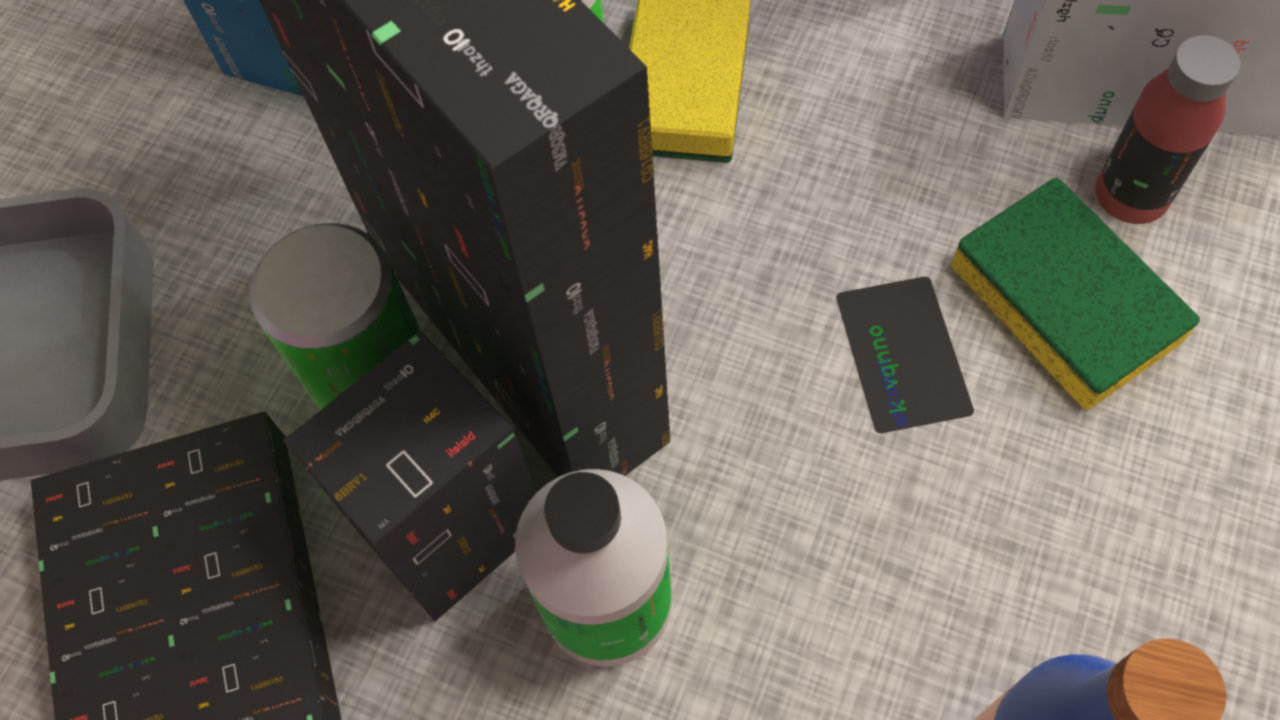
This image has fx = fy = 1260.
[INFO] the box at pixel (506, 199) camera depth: 38.7 centimetres
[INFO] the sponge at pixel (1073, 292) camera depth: 66.2 centimetres
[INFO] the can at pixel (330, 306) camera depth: 57.0 centimetres
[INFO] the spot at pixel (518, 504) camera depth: 59.9 centimetres
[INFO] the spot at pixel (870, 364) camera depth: 67.9 centimetres
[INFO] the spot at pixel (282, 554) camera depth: 61.2 centimetres
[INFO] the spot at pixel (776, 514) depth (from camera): 64.6 centimetres
